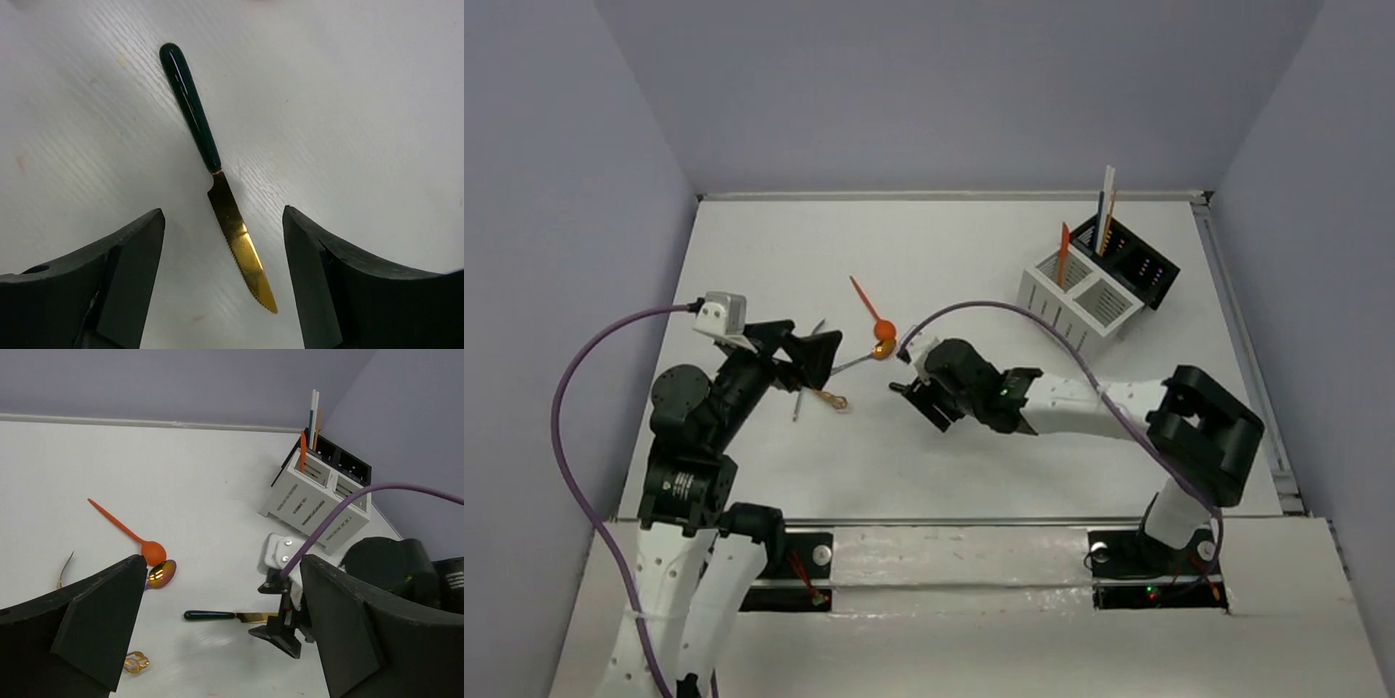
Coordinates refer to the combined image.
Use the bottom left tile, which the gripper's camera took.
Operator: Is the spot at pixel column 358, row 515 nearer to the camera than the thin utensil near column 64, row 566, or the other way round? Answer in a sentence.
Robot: The nearer one is the thin utensil near column 64, row 566.
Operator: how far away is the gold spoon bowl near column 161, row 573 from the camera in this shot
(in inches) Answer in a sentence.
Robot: It's about 17.0 inches away.
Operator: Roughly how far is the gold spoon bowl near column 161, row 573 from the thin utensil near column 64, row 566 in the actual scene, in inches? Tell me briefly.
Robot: ~5.4 inches
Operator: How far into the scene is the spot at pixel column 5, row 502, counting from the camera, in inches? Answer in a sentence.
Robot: I'd say 17.2 inches.
